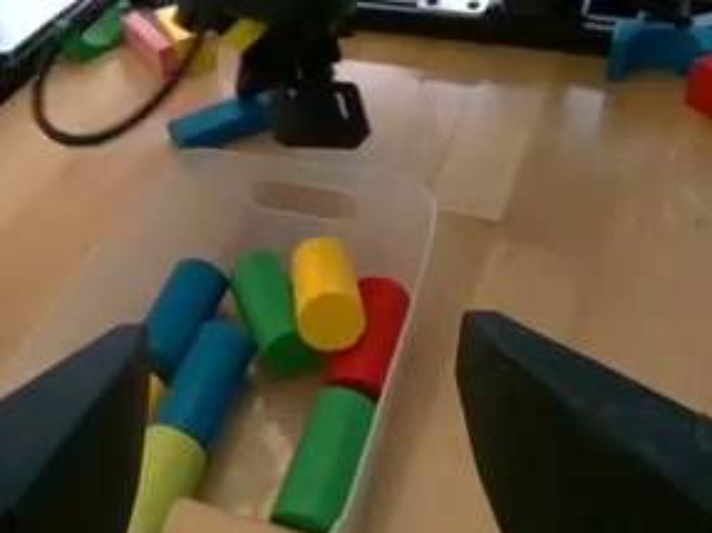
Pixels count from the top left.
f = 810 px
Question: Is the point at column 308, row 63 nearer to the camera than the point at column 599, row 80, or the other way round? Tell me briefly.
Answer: The point at column 308, row 63 is closer to the camera.

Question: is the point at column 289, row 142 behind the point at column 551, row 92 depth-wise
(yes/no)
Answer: No.

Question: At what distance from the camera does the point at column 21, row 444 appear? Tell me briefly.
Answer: It's roughly 0.064m from the lens.

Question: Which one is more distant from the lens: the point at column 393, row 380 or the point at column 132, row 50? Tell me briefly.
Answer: Probably the point at column 132, row 50.

